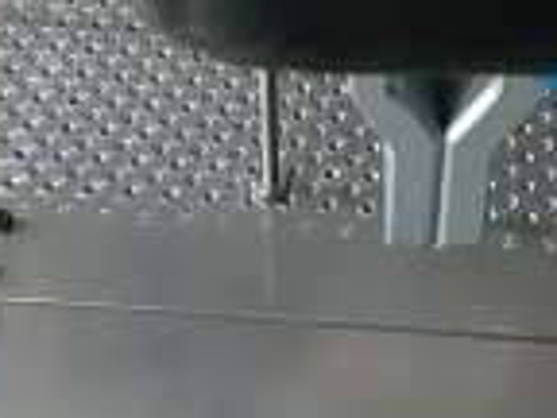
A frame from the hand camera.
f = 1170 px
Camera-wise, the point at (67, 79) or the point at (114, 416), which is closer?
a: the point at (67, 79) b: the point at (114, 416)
b
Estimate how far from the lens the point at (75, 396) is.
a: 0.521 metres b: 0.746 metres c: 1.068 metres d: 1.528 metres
a
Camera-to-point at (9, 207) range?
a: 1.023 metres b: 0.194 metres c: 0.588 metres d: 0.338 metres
c
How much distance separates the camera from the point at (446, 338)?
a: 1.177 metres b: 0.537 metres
b
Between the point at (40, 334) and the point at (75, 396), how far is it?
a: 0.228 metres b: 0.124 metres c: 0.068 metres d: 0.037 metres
d
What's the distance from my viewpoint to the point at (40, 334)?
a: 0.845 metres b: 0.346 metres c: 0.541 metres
c
